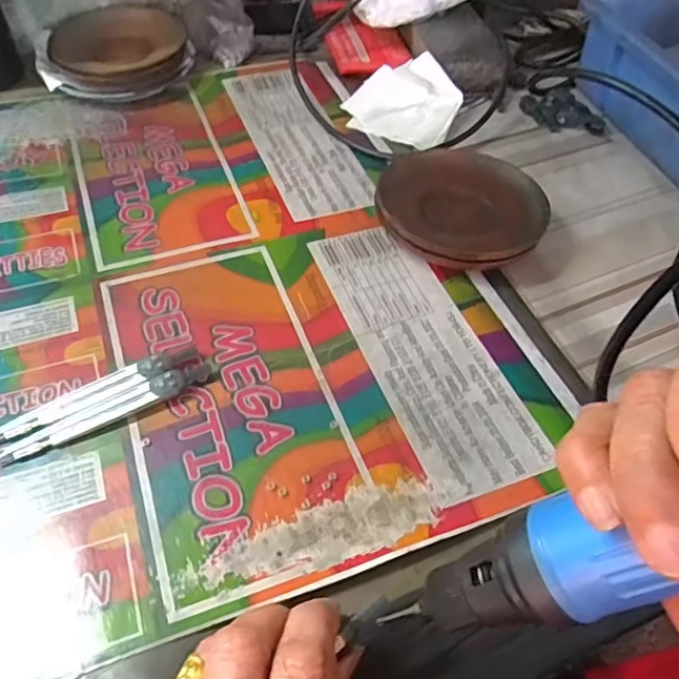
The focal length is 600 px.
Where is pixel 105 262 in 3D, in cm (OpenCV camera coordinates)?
(-15.4, -5.1, 39.7)

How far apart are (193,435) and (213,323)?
7.8 cm

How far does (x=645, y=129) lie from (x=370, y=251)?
0.917 ft

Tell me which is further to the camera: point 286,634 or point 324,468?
point 324,468

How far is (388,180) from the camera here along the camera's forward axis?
43.2 cm

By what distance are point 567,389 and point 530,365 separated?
0.03m

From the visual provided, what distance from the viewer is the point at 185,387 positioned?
33.7cm

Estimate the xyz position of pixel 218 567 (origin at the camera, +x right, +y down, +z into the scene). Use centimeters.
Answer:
(-5.5, 10.3, 27.4)

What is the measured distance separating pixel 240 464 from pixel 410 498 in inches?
3.46

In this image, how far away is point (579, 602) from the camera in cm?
15.7

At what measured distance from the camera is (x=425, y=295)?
392 millimetres

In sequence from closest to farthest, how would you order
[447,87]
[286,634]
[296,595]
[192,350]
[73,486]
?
[286,634] < [296,595] < [73,486] < [192,350] < [447,87]

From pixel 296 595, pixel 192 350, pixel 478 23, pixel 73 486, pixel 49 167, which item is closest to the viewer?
pixel 296 595

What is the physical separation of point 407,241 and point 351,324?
2.81 inches

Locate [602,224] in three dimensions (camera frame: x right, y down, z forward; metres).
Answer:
(0.199, -0.087, 0.456)

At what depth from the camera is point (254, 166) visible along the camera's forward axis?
0.47 m

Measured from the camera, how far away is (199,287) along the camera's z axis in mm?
384

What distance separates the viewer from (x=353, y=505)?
0.974 ft

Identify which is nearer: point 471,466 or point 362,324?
point 471,466

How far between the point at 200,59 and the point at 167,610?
47.9 cm

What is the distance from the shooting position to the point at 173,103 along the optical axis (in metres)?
0.52

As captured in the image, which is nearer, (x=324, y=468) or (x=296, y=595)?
(x=296, y=595)

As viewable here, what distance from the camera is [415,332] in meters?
0.37
